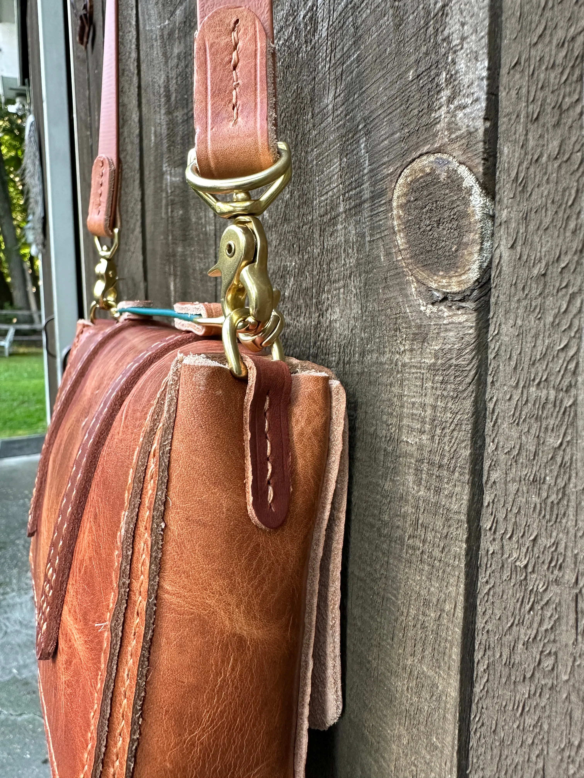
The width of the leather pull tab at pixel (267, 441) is 0.013 m.
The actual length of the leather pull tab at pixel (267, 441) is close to 0.051 m.
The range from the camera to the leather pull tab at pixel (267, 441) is 0.235 m.
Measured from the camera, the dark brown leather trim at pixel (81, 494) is 0.285 m away.
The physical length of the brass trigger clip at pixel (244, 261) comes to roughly 0.060 m.
